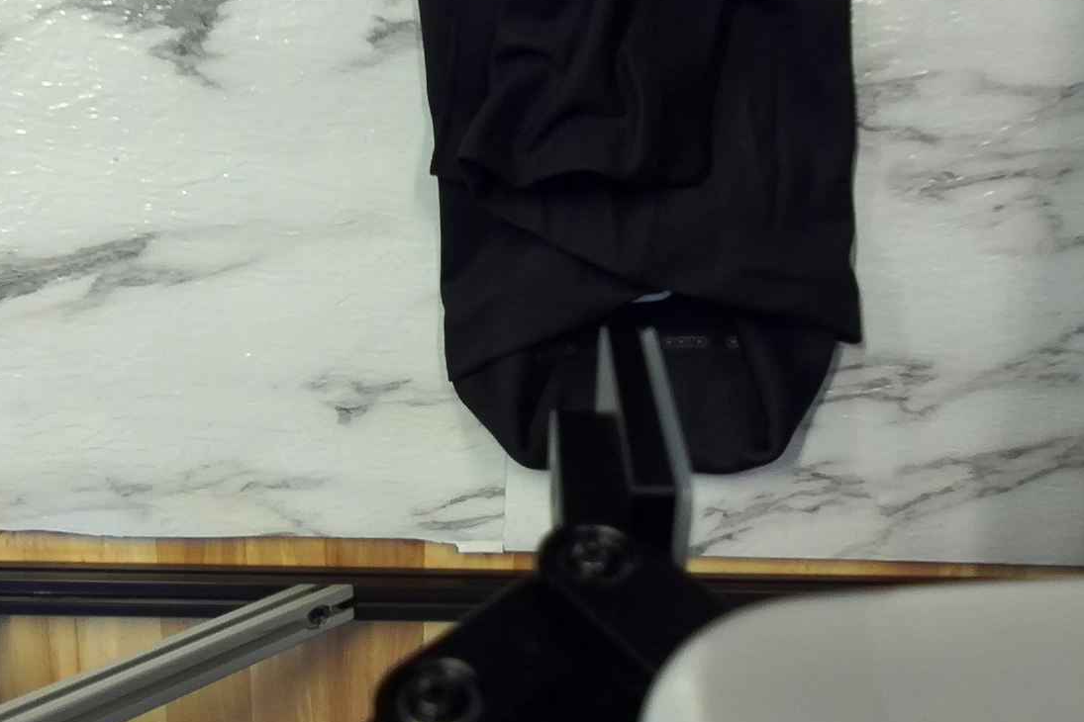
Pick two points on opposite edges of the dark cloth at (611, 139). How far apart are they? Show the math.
Actual size ≈ 18.6 cm
Edge pixels: (434, 147), (854, 129)
Size in the image = √((854 − 434)² + (147 − 129)²) = 420 px
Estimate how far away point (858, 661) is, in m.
0.074
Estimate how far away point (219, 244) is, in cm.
48.2
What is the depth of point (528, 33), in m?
0.434
